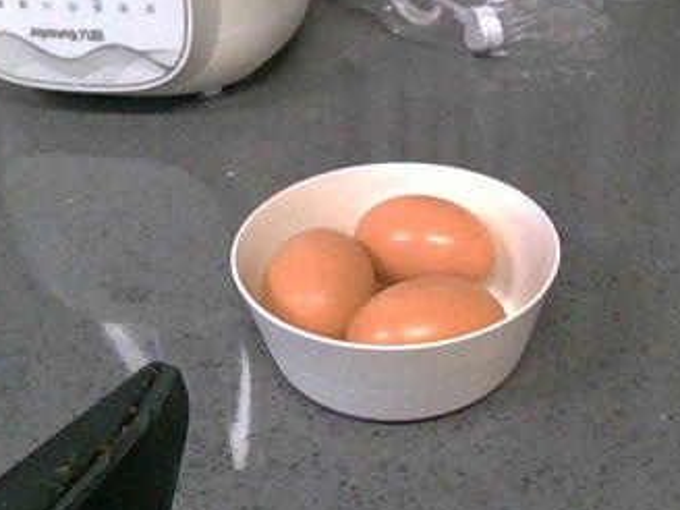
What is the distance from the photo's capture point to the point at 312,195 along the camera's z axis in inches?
13.46

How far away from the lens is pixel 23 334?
0.352 m

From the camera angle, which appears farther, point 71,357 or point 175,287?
point 175,287

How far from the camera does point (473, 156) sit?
457 mm

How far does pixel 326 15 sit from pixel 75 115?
233 millimetres

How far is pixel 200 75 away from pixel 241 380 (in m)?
0.246

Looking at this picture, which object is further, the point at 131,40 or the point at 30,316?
the point at 131,40

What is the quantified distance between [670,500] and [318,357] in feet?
0.399

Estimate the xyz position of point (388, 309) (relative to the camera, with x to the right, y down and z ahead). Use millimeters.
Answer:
(17, 18, 280)

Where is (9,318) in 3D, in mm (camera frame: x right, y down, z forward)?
(-136, 25, 362)

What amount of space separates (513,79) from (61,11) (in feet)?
0.928

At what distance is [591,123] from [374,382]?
11.17 inches

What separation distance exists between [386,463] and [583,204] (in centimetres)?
19.1

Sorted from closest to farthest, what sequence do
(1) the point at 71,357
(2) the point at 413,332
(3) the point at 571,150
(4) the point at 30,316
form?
(2) the point at 413,332 < (1) the point at 71,357 < (4) the point at 30,316 < (3) the point at 571,150

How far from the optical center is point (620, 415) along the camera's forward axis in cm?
28.9

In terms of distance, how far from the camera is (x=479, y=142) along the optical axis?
0.471m

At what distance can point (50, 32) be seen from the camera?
487 mm

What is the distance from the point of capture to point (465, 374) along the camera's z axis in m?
0.275

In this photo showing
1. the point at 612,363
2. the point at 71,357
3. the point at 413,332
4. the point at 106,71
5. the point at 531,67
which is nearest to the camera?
the point at 413,332

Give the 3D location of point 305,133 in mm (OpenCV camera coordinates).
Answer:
(-19, -72, 492)

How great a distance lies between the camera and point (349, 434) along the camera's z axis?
0.962 feet

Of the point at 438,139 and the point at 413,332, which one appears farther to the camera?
the point at 438,139

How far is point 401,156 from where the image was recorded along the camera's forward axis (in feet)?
1.514
